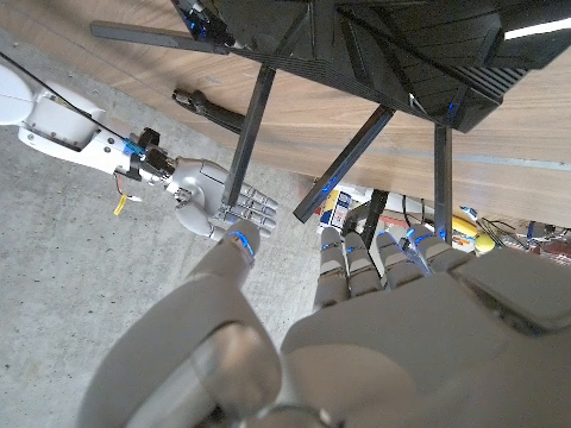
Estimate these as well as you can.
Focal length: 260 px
sensor-to-point [275, 291] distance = 134 centimeters
camera proximity point [331, 119] vs point [378, 38] = point [378, 38]
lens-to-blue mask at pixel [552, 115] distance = no blue mask visible
